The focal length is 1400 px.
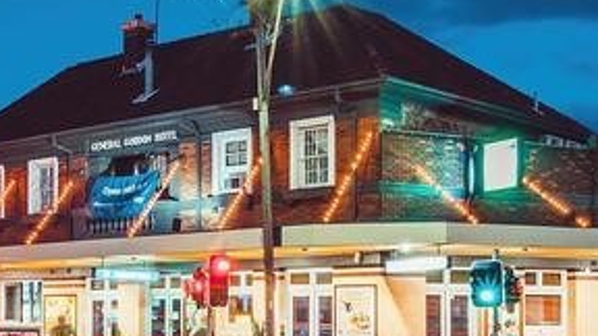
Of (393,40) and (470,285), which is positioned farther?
(393,40)

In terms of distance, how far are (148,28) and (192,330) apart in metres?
11.5

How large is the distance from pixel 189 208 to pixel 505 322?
9.64 metres

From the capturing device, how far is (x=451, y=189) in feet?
121

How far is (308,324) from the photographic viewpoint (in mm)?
38207

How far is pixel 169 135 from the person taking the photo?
1616 inches

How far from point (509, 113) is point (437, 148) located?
10.4 ft

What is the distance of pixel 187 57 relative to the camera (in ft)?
148

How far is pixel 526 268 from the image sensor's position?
37.3 m

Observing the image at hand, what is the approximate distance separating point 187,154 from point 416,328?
8993 mm

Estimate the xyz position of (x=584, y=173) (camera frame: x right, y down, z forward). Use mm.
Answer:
(7886, 138, 38481)

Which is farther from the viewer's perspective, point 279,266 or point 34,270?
point 34,270

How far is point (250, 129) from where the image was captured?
38885 mm

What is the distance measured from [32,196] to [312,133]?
1197 centimetres

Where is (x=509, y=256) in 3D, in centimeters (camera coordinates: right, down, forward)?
(559, 233, 3690)

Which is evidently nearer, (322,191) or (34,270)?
(322,191)

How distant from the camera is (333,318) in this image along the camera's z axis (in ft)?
123

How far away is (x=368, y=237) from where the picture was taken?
3429 centimetres

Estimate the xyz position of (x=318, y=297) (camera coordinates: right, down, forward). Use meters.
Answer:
(0.53, 3.52, 37.92)

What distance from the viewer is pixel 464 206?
36605mm

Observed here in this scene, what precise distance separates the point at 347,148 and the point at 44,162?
1288 cm
